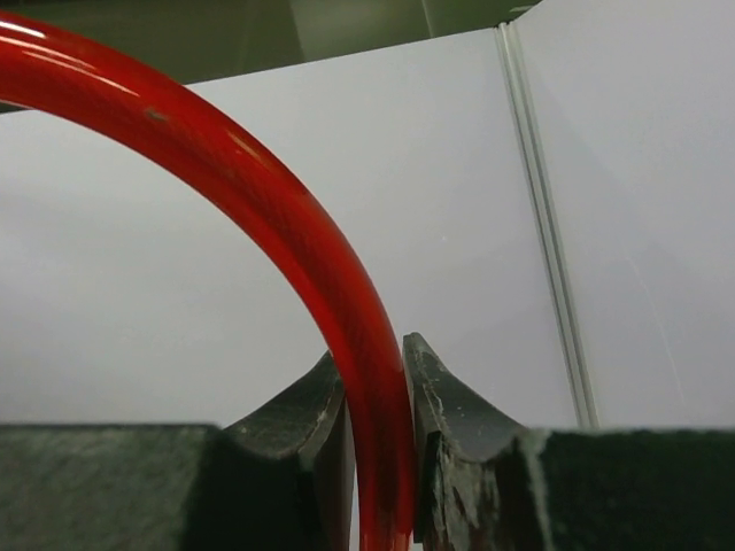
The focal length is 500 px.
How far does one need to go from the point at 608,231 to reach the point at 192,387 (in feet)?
2.406

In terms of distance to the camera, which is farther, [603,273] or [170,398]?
[603,273]

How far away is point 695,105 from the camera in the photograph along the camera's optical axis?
640mm

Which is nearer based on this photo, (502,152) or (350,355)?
(350,355)

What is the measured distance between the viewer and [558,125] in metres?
0.876

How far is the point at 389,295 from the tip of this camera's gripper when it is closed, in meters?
0.733

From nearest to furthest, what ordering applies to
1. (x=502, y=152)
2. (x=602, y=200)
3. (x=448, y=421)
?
(x=448, y=421), (x=602, y=200), (x=502, y=152)

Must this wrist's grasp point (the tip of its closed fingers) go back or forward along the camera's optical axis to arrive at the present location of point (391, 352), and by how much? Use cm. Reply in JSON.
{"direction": "back", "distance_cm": 4.7}

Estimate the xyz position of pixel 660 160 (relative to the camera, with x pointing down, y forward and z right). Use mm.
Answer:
(-168, 707, 428)

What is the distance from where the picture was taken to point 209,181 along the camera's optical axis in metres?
0.092

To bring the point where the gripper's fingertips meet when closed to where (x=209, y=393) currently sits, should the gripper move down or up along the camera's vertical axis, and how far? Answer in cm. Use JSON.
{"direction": "down", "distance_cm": 16.7}

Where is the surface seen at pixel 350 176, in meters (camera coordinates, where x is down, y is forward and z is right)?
(-0.170, 0.854, -0.028)

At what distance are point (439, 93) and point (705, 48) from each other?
1.367ft

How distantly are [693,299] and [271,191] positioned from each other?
80.1 cm

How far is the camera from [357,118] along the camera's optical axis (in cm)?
85.6

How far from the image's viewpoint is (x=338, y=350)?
0.101 meters

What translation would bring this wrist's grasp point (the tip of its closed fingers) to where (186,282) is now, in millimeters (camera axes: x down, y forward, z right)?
(-8, 631, -285)

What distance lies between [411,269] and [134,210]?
45.8 centimetres

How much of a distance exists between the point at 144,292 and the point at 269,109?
1.144 feet

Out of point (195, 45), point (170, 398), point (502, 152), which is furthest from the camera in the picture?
point (195, 45)

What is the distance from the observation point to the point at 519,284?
3.149 feet

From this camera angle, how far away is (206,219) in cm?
78.7

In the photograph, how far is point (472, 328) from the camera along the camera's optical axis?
0.932 metres

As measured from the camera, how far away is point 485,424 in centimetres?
7.9

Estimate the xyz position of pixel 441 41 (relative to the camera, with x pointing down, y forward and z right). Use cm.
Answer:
(-42.4, 89.8, 13.5)

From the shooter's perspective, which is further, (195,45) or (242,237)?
(195,45)

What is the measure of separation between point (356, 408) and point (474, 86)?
0.923 m
